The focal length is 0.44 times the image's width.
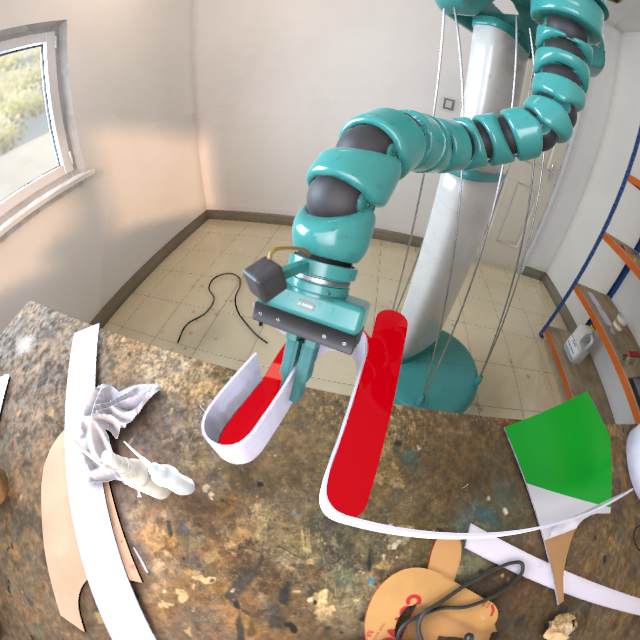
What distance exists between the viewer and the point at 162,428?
0.364 m

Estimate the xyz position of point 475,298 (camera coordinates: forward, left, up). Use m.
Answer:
(1.844, -1.143, 0.158)

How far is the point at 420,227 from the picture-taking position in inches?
85.27

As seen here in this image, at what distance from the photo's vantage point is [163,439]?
0.351 meters

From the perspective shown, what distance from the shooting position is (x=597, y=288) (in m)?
1.349

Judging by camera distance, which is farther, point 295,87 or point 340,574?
point 295,87

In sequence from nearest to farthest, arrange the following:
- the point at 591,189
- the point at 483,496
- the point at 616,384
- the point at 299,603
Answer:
1. the point at 299,603
2. the point at 483,496
3. the point at 616,384
4. the point at 591,189

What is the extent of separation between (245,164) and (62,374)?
2209mm

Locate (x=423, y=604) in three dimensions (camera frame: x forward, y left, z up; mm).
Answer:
(200, -128, -351)

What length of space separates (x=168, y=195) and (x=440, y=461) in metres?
2.359

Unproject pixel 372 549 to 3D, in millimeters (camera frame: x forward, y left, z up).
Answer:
(266, -66, -288)

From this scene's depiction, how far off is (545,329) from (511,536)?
1.857 m

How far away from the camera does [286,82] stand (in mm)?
1535

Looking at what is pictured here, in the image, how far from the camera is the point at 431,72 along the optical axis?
127.9 centimetres

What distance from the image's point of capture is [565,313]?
1721 millimetres

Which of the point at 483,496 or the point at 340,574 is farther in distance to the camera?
the point at 483,496

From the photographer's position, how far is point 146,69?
1075 mm

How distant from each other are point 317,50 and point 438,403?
7.536ft

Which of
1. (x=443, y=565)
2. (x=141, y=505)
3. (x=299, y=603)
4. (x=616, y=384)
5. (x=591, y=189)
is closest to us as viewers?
(x=299, y=603)

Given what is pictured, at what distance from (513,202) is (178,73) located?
112.26 inches

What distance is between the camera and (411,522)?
0.290 m

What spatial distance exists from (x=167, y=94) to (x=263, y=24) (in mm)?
881

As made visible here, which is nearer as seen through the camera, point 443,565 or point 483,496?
point 443,565
